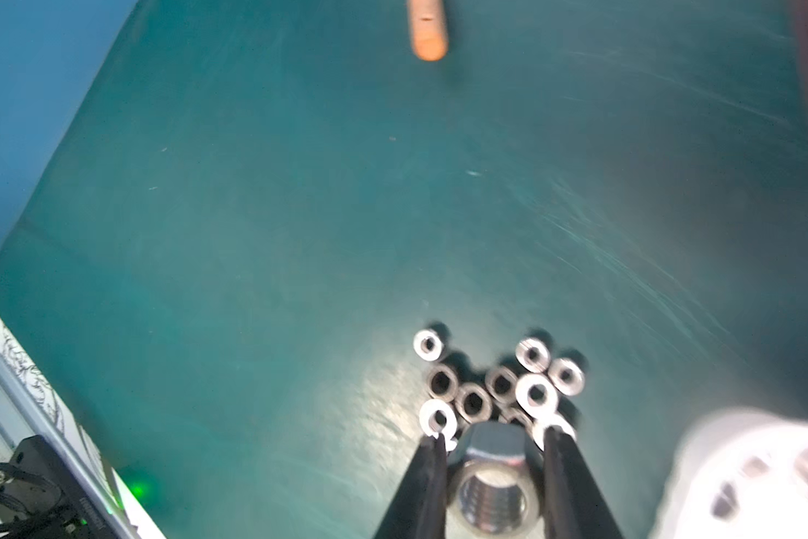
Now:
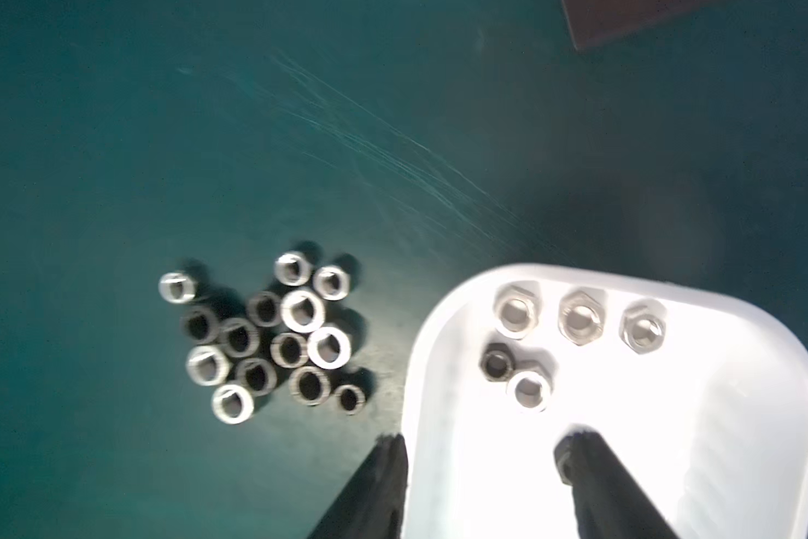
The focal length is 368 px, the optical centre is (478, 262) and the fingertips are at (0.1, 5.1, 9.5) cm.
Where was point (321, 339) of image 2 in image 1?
[547, 426]
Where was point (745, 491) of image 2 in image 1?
out of view
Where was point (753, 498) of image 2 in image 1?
out of view
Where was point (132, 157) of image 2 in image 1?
[412, 232]
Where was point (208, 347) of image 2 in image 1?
[442, 403]
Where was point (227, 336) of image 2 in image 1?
[462, 398]
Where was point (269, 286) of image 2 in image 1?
[503, 361]
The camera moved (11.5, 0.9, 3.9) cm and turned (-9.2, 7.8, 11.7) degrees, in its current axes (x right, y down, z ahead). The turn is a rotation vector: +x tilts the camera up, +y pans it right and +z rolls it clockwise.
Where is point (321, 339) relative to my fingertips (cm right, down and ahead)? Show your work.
Same point in image 1: (547, 426)
Lens distortion: small
With the camera's turn undone = (547, 426) rotated by (9.2, -7.8, -11.7) degrees = (518, 346)
Shift in x = 518 - 321 = 197 px
Pixels from centre = 518 - 478 = 40 px
Depth = (focal length * move right - pixels from centre * move ahead) / shift = (368 * 11.5 - 40 * 3.9) / 197 = (4232 - 156) / 197 = 4076 / 197 = 20.7 cm
Right of the camera ≈ -8.8 cm
Down from the camera ≈ 4.1 cm
From the fingertips = (right, down, depth) - fingertips = (-8.8, 4.1, 20.7) - (0.1, 5.1, 9.5) = (-8.9, -1.0, 11.2) cm
Between the fingers? no
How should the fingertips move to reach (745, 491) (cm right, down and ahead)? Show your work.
Same point in image 1: out of view, so can't triangulate
Depth ≈ 17.3 cm
Right of the camera ≈ 12.6 cm
Down from the camera ≈ 10.1 cm
From the fingertips = (right, down, depth) - fingertips = (12.6, 10.1, 17.3) - (0.1, 5.1, 9.5) = (12.5, 5.0, 7.8) cm
Between the fingers? no
